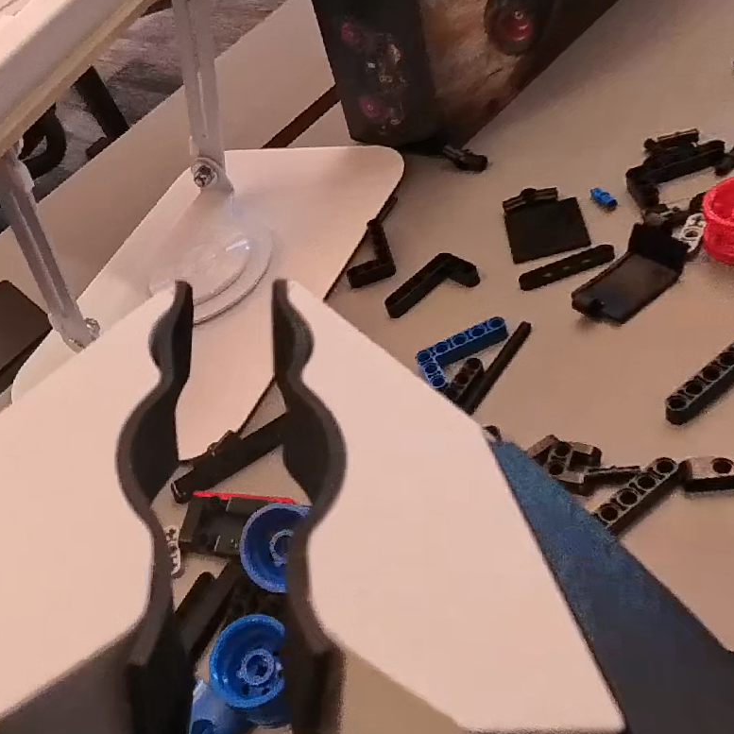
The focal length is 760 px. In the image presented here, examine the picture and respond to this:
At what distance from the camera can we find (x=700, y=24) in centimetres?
43.7

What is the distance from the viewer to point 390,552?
8.1 cm

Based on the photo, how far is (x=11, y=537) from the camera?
75 millimetres

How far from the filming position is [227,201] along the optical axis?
45.6 cm

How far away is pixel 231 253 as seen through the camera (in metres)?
0.415

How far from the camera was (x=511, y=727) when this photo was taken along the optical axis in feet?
0.217

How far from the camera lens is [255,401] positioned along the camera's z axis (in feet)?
1.129

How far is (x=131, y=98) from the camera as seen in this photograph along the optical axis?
2.577m

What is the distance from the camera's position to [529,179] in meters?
0.396
